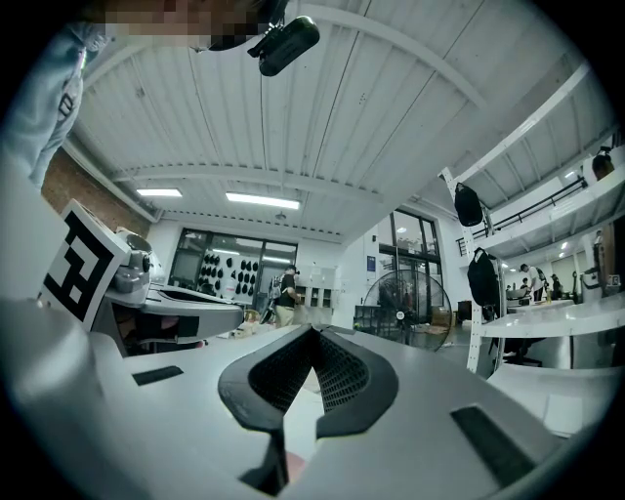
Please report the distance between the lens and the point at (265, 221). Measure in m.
3.68 m
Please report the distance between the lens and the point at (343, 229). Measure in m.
3.70 m
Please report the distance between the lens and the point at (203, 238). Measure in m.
3.62 m
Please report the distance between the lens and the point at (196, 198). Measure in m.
2.75 m
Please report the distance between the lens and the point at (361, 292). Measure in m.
3.73 m
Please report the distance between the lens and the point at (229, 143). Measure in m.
1.53 m
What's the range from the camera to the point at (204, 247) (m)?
3.56 m
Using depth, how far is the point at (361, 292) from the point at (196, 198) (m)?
4.68 m
